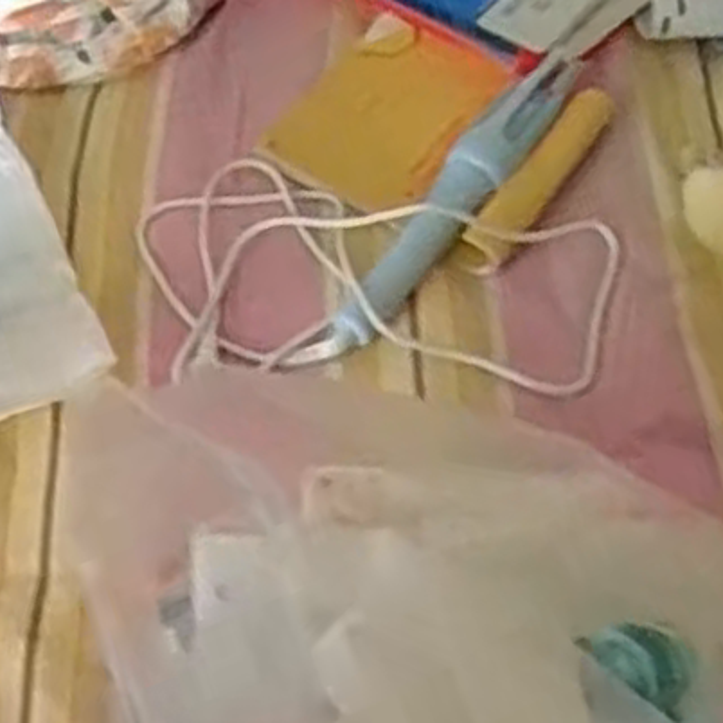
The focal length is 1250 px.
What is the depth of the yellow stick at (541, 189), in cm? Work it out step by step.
Edges: (603, 90), (468, 270)
Actual size parallel to the image plane ≈ 16.6 cm
Size in pixels = √((603 - 468)² + (270 - 90)²) = 225 px
Depth = focal length · actual size / size in pixels = 1250 · 16.6 / 225 = 92.2 cm
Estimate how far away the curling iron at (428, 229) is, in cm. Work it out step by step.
Edges: (566, 58), (317, 362)
Actual size parallel to the image plane ≈ 28.3 cm
Size in pixels = √((566 - 317)² + (362 - 58)²) = 393 px
Depth = focal length · actual size / size in pixels = 1250 · 28.3 / 393 = 90.0 cm
